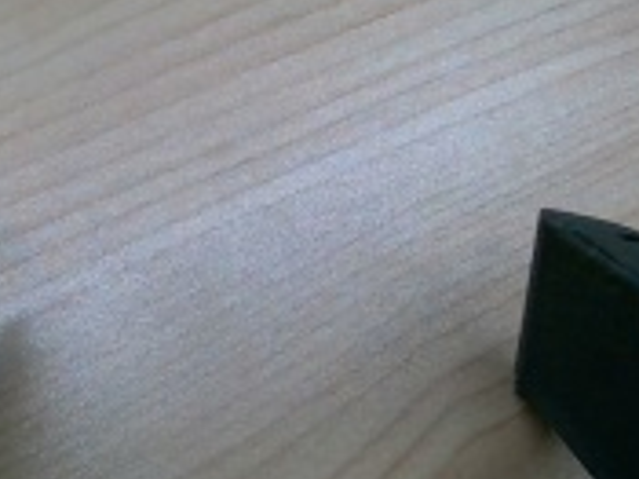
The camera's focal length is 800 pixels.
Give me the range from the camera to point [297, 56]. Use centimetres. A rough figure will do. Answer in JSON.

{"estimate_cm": 13}

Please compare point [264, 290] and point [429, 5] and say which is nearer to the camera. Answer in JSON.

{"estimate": "point [264, 290]"}

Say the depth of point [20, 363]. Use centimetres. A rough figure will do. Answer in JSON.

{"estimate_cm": 10}

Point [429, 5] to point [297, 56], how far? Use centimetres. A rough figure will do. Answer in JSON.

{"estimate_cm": 3}

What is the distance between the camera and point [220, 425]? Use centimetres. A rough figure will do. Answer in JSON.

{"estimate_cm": 10}

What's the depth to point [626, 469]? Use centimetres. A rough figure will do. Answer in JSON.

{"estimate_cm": 8}

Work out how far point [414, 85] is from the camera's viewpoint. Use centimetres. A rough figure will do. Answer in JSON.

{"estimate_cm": 13}

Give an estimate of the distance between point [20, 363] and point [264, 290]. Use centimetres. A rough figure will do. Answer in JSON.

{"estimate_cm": 3}

